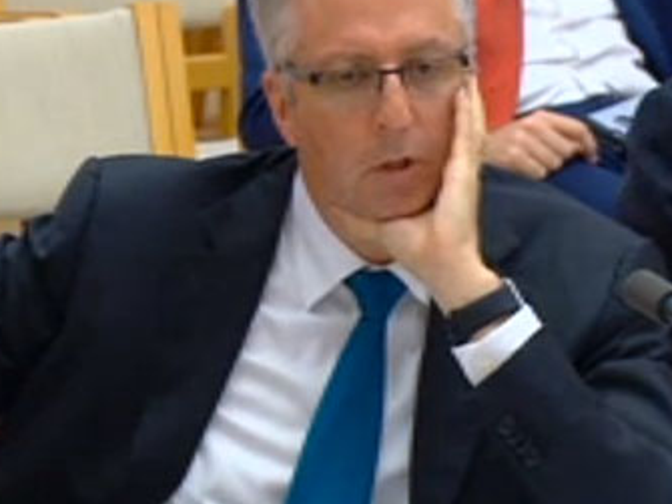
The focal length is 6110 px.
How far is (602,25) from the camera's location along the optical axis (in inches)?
285

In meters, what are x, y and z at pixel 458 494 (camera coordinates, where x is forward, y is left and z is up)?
(4.54, -0.09, -0.18)

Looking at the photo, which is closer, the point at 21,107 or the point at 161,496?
the point at 161,496

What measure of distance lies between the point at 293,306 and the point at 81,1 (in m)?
3.54

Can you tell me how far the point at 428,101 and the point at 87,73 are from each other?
220 cm

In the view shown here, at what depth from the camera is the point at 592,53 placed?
7185 millimetres

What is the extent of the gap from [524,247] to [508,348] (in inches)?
13.2

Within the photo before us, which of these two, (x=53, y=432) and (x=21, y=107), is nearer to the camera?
(x=53, y=432)

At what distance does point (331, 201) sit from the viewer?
15.1 ft

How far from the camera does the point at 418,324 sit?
15.2 ft

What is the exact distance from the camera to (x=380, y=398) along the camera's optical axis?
15.0ft

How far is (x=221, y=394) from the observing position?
4.67 metres

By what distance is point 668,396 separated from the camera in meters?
4.57

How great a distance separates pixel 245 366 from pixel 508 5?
8.01 feet

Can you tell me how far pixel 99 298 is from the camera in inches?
184

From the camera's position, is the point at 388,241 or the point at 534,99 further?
the point at 534,99

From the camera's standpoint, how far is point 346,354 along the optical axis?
4.59 meters

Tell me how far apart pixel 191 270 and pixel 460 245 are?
33 cm

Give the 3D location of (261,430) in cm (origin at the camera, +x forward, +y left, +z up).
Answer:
(465, 6, -14)

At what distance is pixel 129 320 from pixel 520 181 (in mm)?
354

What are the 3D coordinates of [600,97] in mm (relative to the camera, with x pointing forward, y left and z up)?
(7142, -310, 181)
